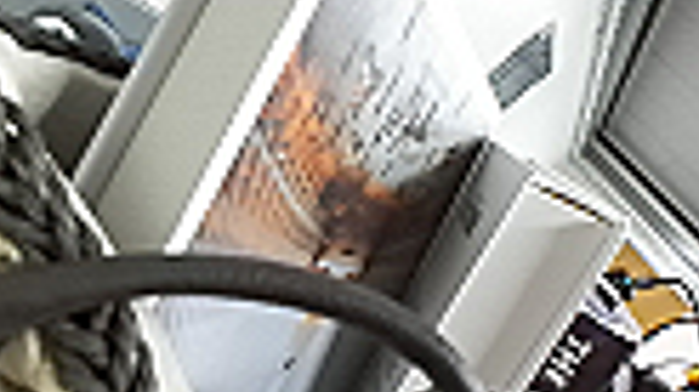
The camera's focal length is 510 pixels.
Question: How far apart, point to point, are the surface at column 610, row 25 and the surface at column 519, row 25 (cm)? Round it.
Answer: 63 centimetres

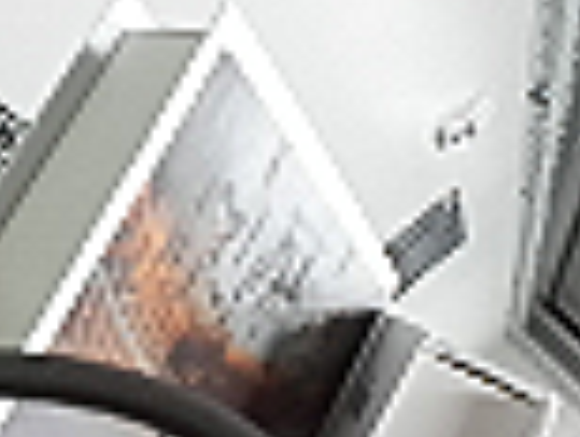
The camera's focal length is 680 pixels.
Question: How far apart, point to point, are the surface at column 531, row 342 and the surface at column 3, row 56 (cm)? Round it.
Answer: 385 centimetres

